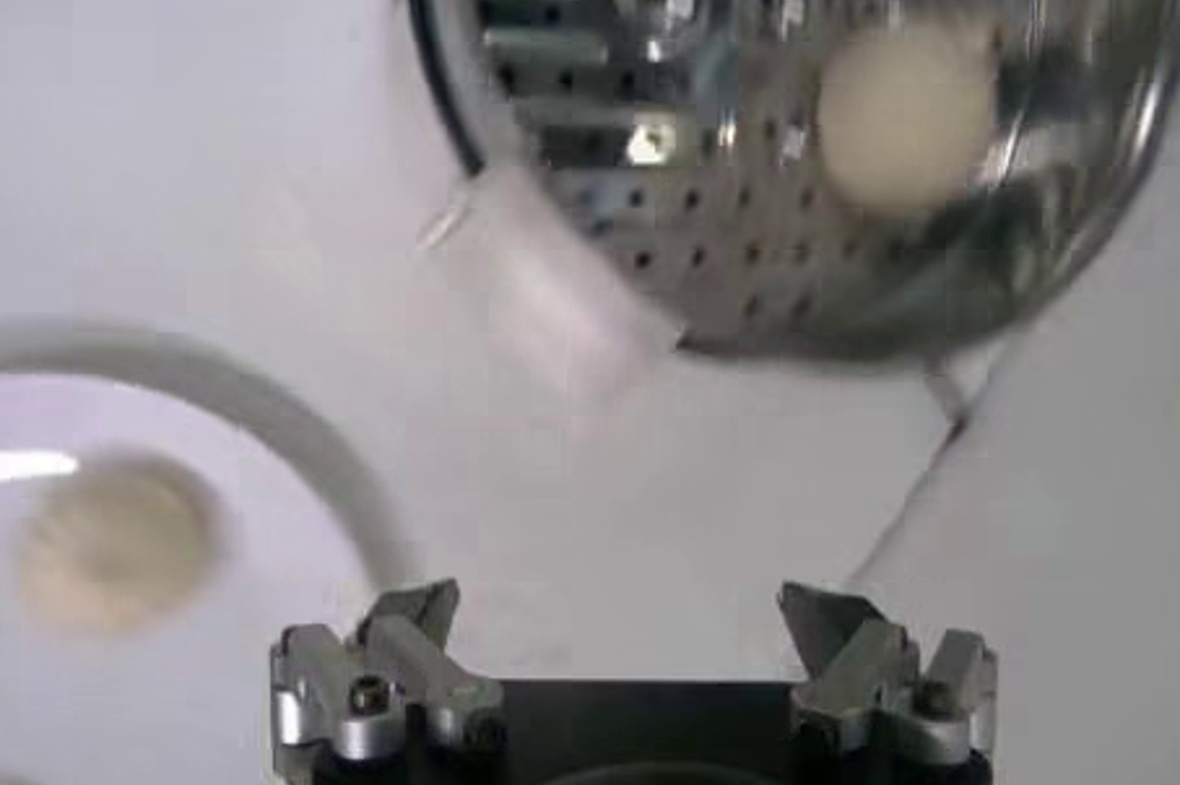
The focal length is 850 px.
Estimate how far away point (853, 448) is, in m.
0.546
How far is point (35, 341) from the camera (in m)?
0.402
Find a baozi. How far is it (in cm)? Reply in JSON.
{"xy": [903, 105], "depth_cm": 33.2}
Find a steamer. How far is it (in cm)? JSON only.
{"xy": [781, 206], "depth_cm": 35.5}
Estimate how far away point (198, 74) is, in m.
0.416
